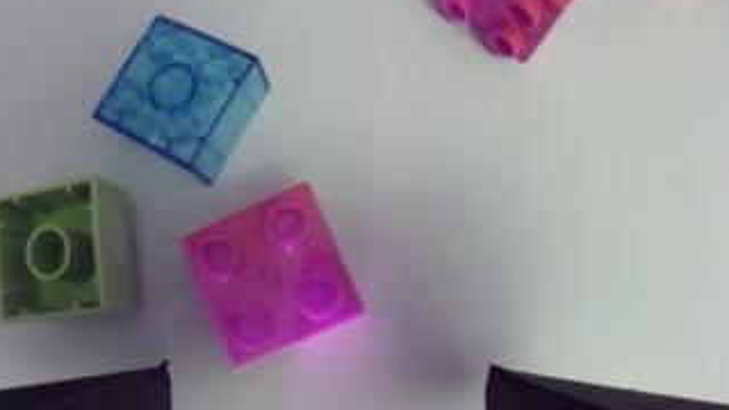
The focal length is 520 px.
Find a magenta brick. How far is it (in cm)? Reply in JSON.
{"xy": [272, 276], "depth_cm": 10.9}
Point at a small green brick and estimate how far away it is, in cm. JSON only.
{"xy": [64, 224], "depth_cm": 11.8}
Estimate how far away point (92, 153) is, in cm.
13.3
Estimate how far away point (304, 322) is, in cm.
10.8
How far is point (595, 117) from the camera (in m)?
0.130
